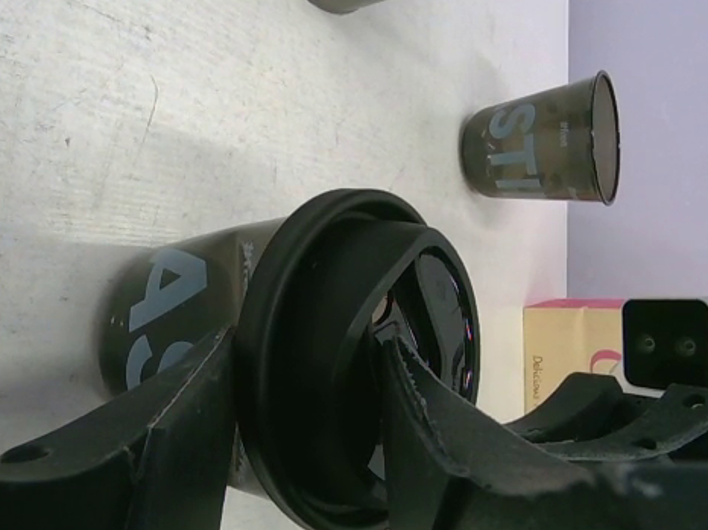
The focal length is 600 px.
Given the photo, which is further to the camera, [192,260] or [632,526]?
[192,260]

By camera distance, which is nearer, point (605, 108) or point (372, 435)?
point (372, 435)

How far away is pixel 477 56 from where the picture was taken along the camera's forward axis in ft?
1.530

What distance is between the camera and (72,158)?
0.609ft

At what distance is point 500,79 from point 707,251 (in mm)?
338

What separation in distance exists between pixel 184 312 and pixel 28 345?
5.0 centimetres

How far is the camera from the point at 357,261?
13.9cm

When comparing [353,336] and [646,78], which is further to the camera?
[646,78]

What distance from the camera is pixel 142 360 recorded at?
0.179m

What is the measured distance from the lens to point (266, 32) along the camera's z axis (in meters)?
0.263

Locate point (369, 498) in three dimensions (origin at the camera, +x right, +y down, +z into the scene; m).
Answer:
(0.004, 0.054, 0.137)

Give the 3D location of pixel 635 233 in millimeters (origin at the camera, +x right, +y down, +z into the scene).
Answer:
(326, -37, 706)

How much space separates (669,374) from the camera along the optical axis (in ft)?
0.879

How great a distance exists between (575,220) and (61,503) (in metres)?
0.759

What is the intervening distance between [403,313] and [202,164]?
115mm

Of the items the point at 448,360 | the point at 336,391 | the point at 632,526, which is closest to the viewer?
the point at 632,526

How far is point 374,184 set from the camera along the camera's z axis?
1.108 ft

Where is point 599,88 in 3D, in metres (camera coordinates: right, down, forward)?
(0.162, -0.117, 0.404)

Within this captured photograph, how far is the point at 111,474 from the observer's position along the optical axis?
6.4 centimetres

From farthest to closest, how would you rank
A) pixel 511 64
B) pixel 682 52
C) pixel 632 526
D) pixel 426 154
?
1. pixel 682 52
2. pixel 511 64
3. pixel 426 154
4. pixel 632 526

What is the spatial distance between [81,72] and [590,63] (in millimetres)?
703

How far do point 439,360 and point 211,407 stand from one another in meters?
0.074

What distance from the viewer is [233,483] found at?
150 millimetres
